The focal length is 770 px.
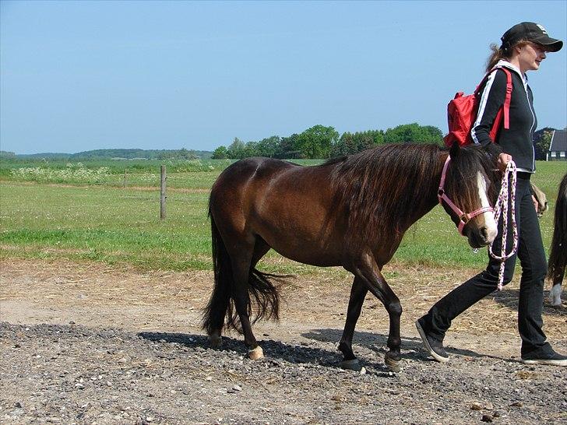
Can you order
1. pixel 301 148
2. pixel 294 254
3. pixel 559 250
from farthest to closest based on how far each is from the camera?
pixel 301 148 > pixel 559 250 > pixel 294 254

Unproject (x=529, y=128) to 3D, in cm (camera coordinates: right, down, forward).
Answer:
(188, -64, 593)

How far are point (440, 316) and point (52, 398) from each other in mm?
3053

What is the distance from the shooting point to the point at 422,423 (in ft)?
15.0

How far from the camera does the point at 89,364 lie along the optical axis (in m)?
5.88

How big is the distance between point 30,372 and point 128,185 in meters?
40.8

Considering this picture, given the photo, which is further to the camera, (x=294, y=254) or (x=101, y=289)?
(x=101, y=289)

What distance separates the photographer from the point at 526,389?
5309 millimetres

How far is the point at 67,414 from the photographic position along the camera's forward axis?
4.67 meters

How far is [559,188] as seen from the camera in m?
9.07

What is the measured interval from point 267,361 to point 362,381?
0.95 metres

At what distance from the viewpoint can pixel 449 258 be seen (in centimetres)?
1195

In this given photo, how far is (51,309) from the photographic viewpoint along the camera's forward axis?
883 centimetres

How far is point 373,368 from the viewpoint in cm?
595

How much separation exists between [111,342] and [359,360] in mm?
2148

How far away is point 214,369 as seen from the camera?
19.2ft

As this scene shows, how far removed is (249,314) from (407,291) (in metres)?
3.33

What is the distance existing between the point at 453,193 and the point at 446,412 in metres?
1.47

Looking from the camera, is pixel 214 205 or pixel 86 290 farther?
pixel 86 290

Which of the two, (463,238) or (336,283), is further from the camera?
(463,238)

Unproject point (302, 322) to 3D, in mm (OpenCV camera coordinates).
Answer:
(201, 1159, 8141)

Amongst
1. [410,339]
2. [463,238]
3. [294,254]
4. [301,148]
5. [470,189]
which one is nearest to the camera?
[470,189]

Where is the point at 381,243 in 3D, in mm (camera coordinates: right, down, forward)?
(722, 227, 5715)
